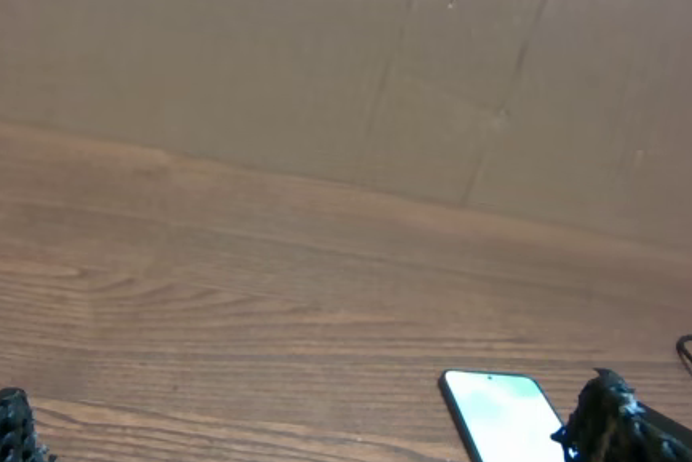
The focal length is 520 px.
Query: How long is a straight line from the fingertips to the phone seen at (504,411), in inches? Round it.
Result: 12 in.
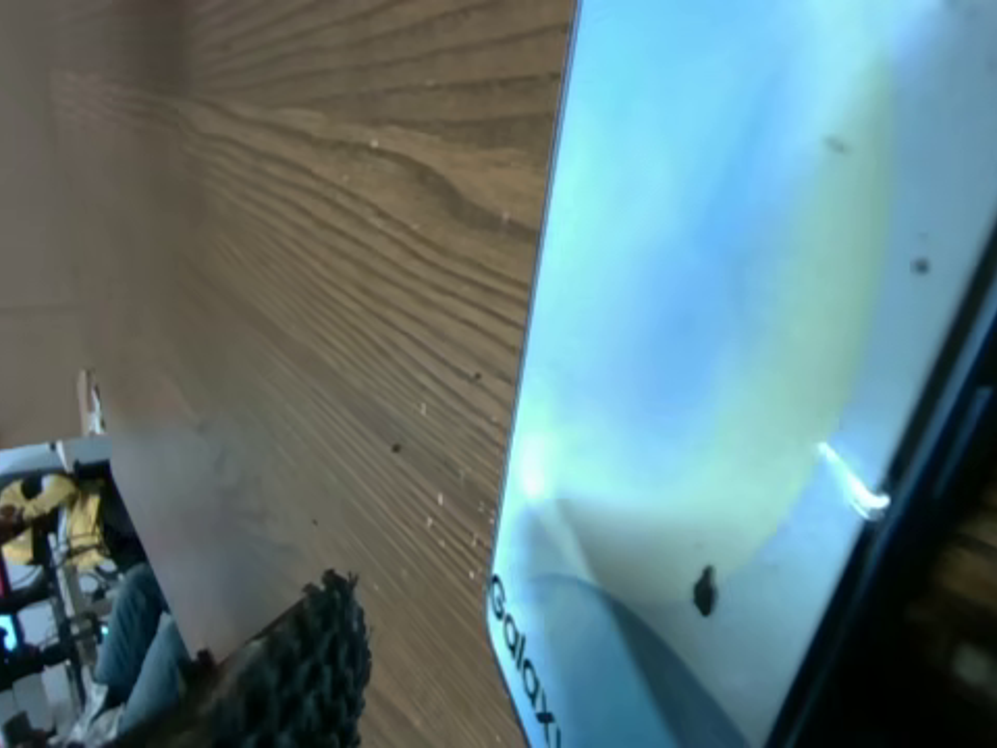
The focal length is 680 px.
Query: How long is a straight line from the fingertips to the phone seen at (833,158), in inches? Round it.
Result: 3 in.
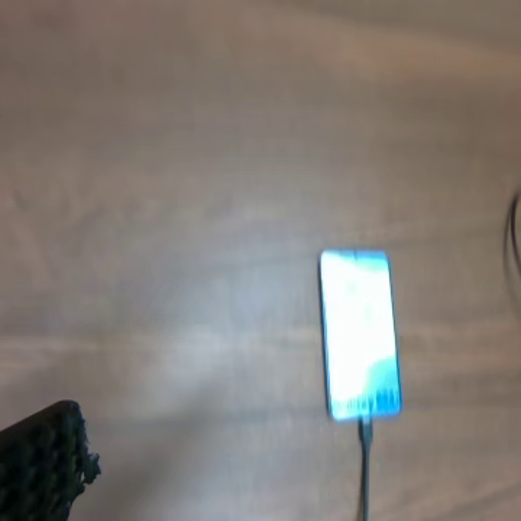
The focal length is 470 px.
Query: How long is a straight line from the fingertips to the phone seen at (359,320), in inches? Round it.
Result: 15 in.
